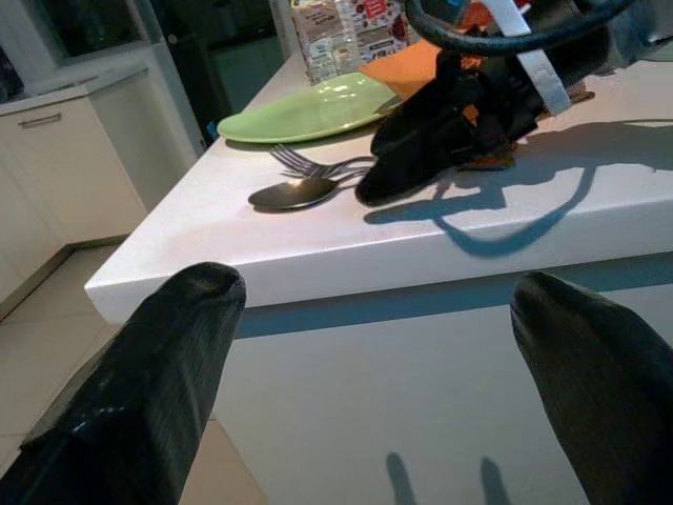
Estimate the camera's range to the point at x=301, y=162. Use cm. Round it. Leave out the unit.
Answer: 37
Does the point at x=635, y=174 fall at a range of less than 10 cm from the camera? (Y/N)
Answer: N
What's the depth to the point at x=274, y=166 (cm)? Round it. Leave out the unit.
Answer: 39
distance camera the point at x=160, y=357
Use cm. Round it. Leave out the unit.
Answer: 6
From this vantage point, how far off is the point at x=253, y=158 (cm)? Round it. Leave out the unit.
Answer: 42
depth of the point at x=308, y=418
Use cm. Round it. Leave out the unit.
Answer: 36
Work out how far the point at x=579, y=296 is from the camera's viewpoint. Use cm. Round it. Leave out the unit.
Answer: 8
